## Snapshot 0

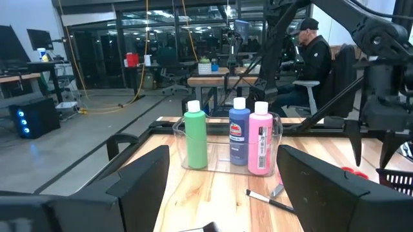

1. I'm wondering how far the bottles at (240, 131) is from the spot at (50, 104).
Just about 3.5 m.
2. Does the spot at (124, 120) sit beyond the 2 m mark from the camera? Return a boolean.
True
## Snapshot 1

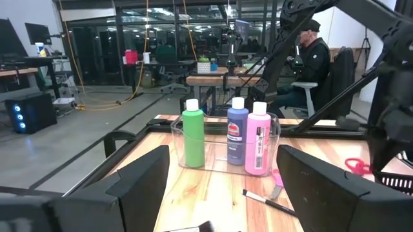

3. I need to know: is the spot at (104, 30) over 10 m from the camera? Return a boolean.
False
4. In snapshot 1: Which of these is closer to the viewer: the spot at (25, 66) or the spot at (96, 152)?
The spot at (96, 152) is in front.
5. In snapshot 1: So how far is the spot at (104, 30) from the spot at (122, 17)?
~0.5 m
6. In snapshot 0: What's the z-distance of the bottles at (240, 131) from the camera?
Depth: 0.5 m.
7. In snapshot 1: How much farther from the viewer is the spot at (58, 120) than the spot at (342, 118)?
The spot at (58, 120) is farther by 2.9 m.
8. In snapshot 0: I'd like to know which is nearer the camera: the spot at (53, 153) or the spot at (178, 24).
The spot at (53, 153) is closer.
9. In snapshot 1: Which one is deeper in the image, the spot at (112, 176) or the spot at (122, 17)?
the spot at (122, 17)
